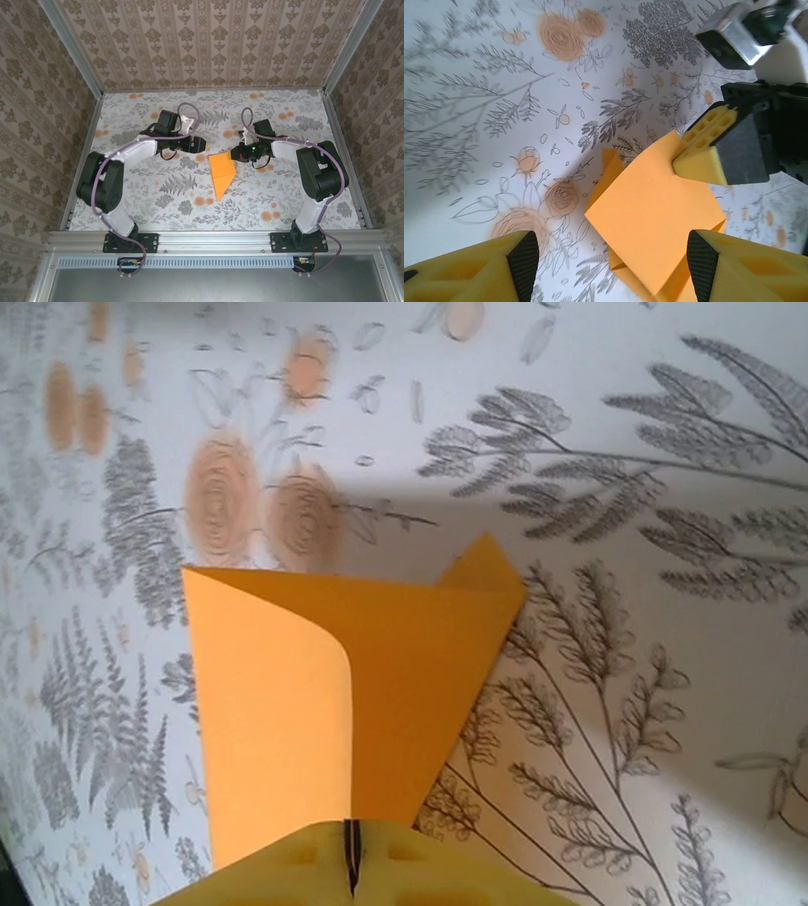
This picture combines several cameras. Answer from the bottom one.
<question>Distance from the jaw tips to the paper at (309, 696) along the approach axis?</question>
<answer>3.5 centimetres.</answer>
